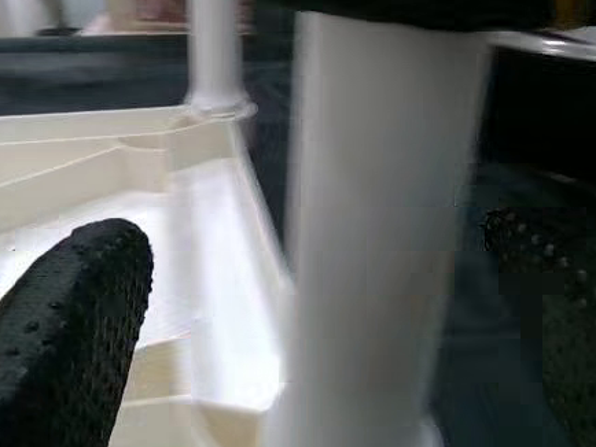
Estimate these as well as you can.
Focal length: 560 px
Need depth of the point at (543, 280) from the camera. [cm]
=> Approx. 8.2 centimeters
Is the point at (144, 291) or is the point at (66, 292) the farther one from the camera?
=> The point at (144, 291)
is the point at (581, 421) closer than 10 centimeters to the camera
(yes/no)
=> Yes
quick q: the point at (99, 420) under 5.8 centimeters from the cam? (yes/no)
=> No
